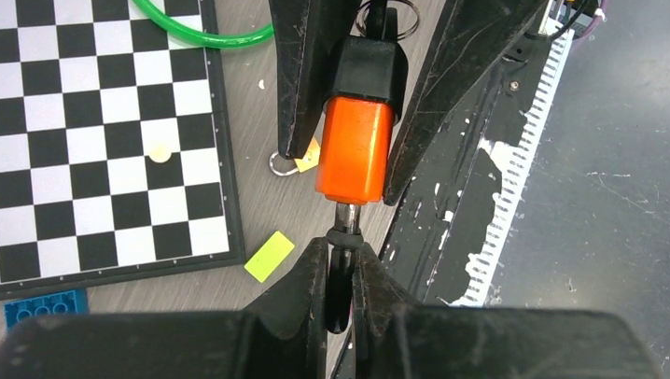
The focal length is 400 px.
1. Tell me whether the spot at column 160, row 154 is closer to the camera than the spot at column 576, row 114.
Yes.
2. Tell me whether the spot at column 608, row 223 is closer to the camera than the spot at column 7, row 161.
No.
3. I'd like the distance from the camera to the spot at column 180, row 302. Measure in centimetres. Tell me briefly.
Roughly 41.9 cm from the viewpoint.
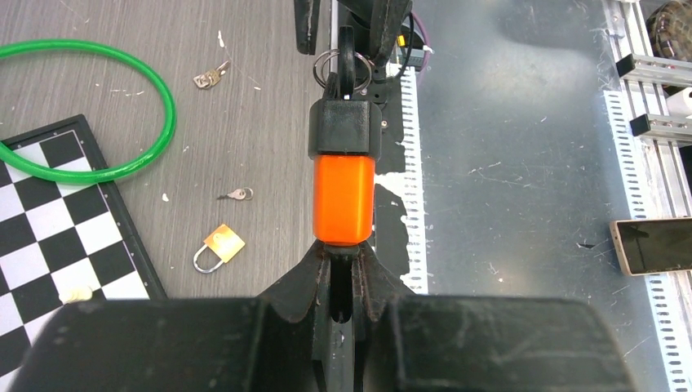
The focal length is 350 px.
4. Tell me whether the spot at column 187, row 309 is closer to the camera than the spot at column 578, row 129.
Yes.
5. Tell me whether the spot at column 494, row 139 is closer to the camera than the spot at column 595, row 370.
No.
6. I'd like the distance from the camera to the spot at column 557, row 273. Measure in centimetres. Tell me briefly.
Roughly 48.1 cm from the viewpoint.
